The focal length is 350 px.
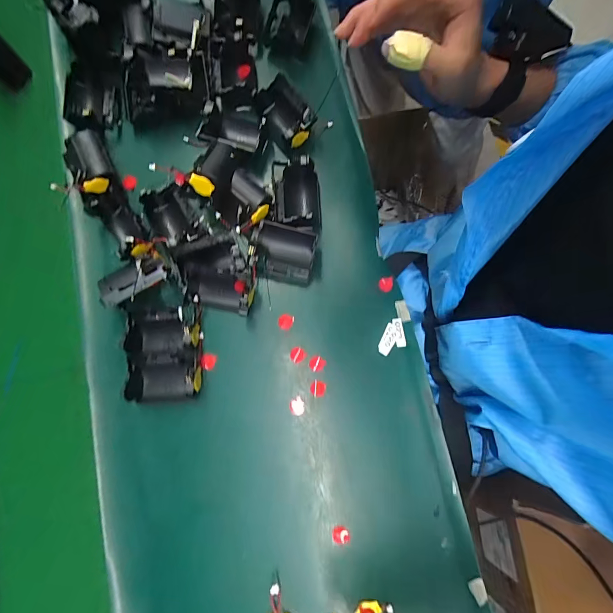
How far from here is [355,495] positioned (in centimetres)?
36.9

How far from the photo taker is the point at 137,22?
1.373ft

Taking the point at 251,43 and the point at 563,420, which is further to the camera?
the point at 251,43

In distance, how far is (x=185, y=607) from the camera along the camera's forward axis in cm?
33.6

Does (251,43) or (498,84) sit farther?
(251,43)

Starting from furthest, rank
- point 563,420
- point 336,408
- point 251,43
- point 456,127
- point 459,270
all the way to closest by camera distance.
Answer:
1. point 456,127
2. point 251,43
3. point 336,408
4. point 459,270
5. point 563,420

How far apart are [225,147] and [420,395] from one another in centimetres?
34.2

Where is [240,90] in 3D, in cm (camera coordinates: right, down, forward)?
(-7.7, -25.2, 40.4)

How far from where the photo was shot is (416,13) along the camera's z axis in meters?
0.295

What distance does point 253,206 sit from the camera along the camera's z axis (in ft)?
1.253

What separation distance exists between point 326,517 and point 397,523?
73mm

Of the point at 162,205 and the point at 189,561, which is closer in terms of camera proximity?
the point at 189,561

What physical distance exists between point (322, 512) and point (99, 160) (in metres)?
0.456

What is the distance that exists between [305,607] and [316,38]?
26.02 inches

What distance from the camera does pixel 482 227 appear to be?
0.305m

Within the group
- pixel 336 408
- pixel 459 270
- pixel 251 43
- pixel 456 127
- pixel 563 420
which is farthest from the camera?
pixel 456 127

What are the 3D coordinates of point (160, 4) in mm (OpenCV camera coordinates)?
(-171, -352, 403)

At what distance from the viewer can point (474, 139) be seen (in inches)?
25.26

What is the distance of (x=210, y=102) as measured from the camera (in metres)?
0.399

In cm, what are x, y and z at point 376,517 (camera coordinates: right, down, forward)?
(7.3, 22.0, 36.6)

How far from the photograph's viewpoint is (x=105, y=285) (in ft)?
1.179

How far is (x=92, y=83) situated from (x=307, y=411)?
47.7cm

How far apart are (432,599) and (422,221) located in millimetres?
477
